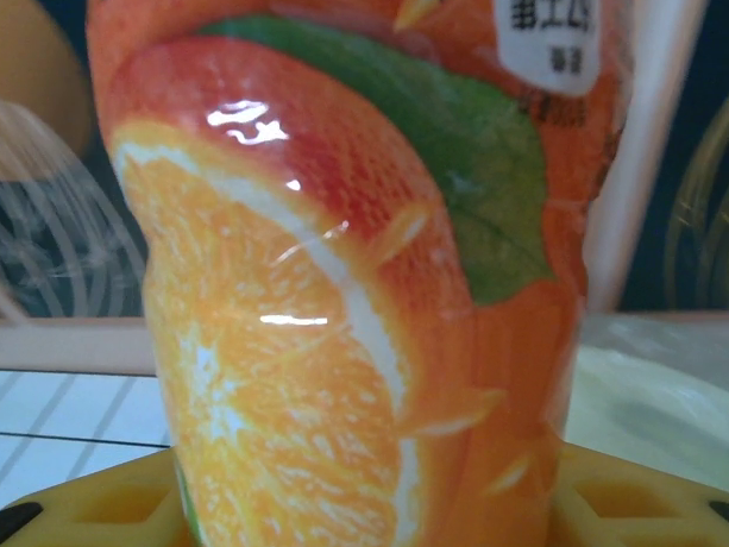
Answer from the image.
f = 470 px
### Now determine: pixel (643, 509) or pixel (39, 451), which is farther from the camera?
pixel (39, 451)

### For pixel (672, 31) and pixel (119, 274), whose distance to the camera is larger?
pixel (119, 274)

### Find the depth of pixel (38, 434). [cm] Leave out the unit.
60.0

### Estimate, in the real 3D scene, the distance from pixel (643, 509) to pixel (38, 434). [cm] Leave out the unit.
73.0

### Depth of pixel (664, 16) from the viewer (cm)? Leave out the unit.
29.3

